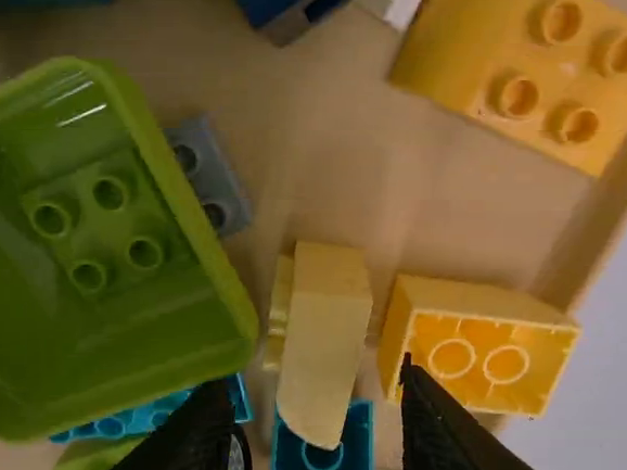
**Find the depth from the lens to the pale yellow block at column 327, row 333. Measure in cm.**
10.3 cm

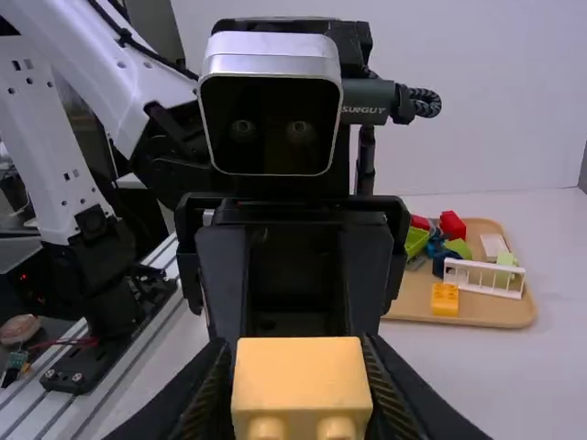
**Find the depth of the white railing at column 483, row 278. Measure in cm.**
48.1 cm

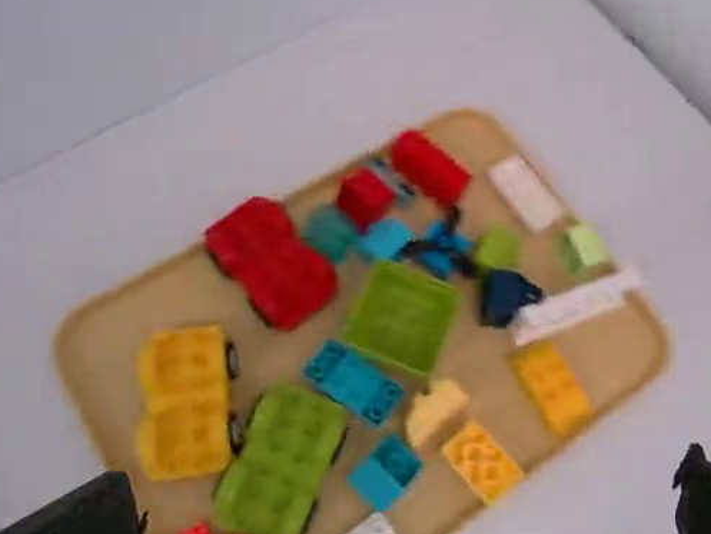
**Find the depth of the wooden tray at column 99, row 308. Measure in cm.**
40.8 cm

